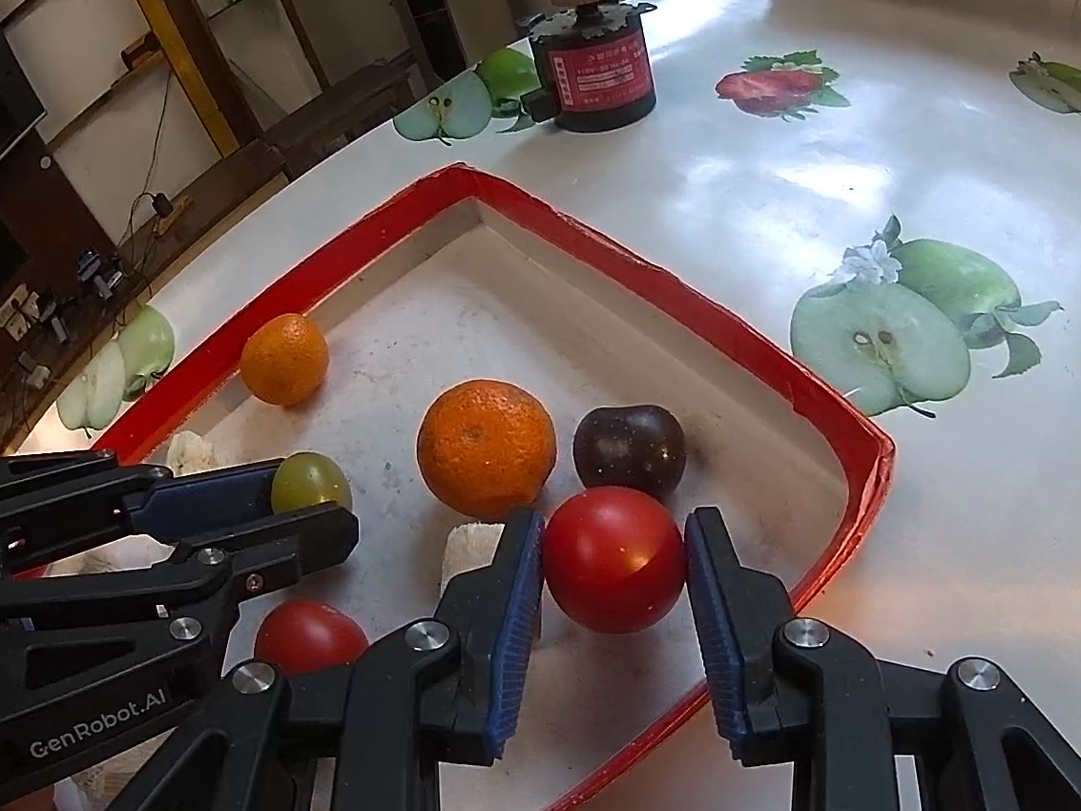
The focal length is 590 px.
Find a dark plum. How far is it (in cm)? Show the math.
Position in the image: (631, 448)
Endpoints: (574, 436), (686, 459)
Size in pixels = √((686 − 574)² + (459 − 436)²) = 114 px
Physical size ≈ 2.8 cm
Distance = focal length × physical size / size in pixels = 590 × 2.8 / 114 = 14.5 cm
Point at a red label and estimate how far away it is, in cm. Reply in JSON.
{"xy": [595, 84], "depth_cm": 26.3}
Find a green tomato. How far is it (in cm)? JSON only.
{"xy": [309, 480], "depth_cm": 15.4}
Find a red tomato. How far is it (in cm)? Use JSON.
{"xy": [614, 566], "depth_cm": 10.7}
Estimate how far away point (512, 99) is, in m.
0.31
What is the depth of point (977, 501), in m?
0.13
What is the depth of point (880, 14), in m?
0.34
